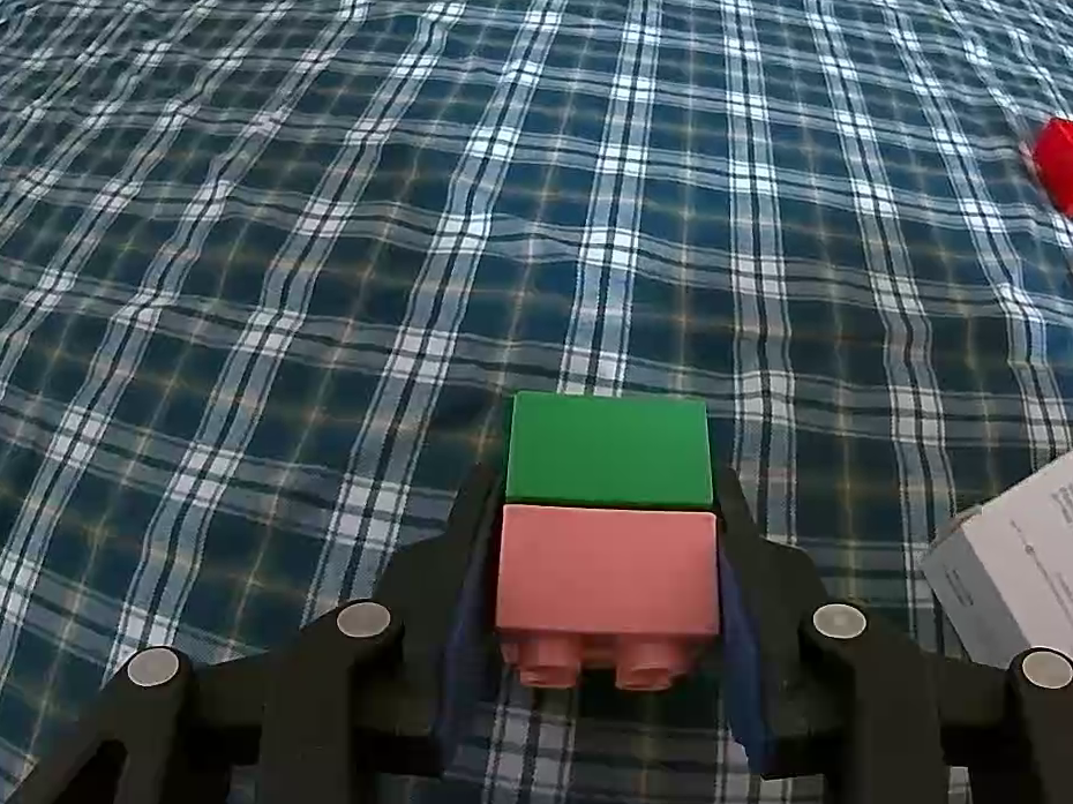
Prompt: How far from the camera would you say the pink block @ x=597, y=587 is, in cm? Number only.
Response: 9.5

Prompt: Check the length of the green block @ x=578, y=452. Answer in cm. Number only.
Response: 3.1

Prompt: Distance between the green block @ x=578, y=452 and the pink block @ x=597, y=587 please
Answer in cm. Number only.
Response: 2.2

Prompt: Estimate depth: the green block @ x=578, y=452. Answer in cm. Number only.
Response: 10.8

